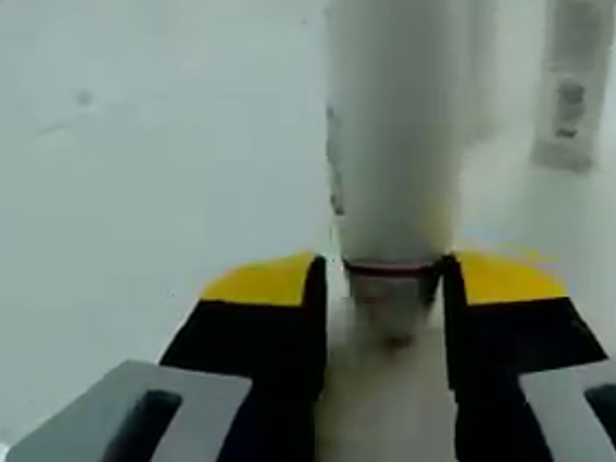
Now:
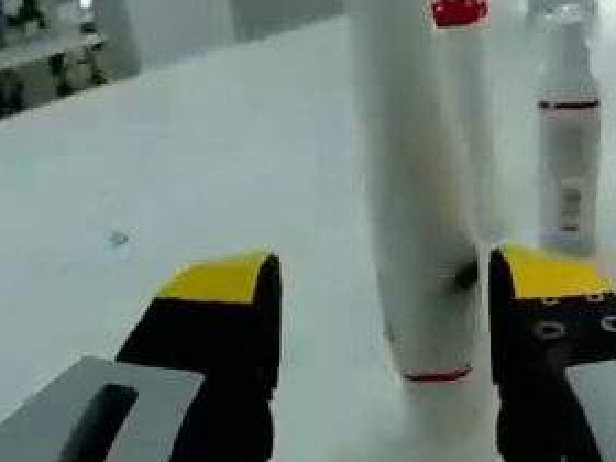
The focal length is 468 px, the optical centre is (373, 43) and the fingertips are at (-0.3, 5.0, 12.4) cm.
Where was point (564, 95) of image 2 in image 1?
out of view
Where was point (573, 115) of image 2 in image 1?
out of view
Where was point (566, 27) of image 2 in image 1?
out of view
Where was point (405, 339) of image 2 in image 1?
[357, 222]
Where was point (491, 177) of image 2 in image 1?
[488, 77]
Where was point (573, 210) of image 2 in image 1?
[572, 113]
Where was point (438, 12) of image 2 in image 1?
out of view
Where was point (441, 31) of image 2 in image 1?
out of view
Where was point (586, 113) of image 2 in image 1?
out of view
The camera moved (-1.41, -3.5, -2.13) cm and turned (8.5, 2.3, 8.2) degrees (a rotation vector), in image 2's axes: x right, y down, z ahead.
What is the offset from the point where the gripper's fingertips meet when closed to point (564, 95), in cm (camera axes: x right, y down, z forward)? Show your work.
Match in image 1: out of view, so can't triangulate
Estimated depth: about 19.0 cm
Right of the camera: about 8.3 cm
Down from the camera: about 2.3 cm
From the fingertips = (right, down, depth) - fingertips = (8.3, 2.3, 19.0) - (-0.3, 5.0, 12.4) = (8.6, -2.7, 6.6) cm
Would the fingertips close on that exact spot? no
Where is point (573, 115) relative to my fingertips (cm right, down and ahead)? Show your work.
Match in image 1: out of view, so can't triangulate
Estimated depth: about 18.9 cm
Right of the camera: about 8.7 cm
Down from the camera: about 3.2 cm
From the fingertips = (right, down, depth) - fingertips = (8.7, 3.2, 18.9) - (-0.3, 5.0, 12.4) = (9.0, -1.8, 6.5) cm
Would the fingertips close on that exact spot? no
